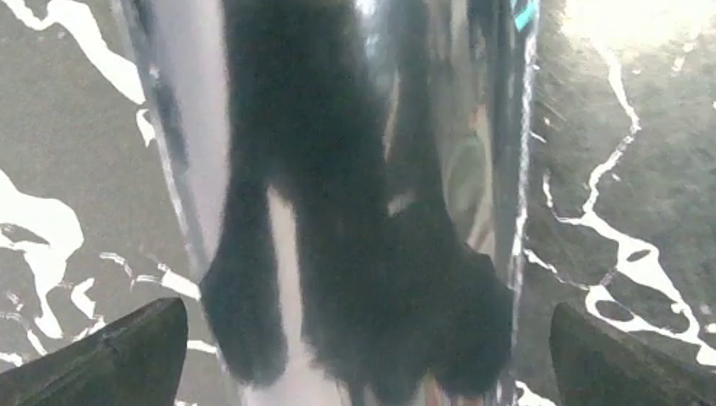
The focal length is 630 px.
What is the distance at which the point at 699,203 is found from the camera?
0.520 ft

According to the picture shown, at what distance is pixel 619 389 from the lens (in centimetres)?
10.5

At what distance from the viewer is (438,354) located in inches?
4.51

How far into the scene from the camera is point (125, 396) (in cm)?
11.4

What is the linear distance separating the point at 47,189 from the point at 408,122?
11.6 centimetres

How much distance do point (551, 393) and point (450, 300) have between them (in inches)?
4.15

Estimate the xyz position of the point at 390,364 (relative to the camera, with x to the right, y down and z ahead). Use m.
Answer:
(0.006, 0.029, 0.112)

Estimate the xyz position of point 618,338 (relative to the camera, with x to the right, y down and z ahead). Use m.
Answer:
(0.049, 0.025, 0.115)

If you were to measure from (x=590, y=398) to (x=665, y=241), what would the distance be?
6.4 centimetres

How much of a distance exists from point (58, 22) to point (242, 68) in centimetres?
8.1

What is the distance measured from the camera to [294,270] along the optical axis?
10.0 cm

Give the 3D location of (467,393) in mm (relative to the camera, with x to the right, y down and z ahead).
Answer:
(22, 38, 124)

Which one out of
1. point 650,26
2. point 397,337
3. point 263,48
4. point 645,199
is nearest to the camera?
point 263,48

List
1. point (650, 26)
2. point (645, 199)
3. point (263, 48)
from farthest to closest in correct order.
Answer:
point (645, 199) → point (650, 26) → point (263, 48)

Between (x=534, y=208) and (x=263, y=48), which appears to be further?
(x=534, y=208)

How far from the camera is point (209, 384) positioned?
201 mm

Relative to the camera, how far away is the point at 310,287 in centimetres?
10.2

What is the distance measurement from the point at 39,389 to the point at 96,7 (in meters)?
0.088

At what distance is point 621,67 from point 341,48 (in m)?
0.085

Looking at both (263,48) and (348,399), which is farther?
(348,399)

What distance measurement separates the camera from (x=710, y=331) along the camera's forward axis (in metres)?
0.179

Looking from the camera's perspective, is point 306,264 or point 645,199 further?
point 645,199

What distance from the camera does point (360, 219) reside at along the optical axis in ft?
0.319
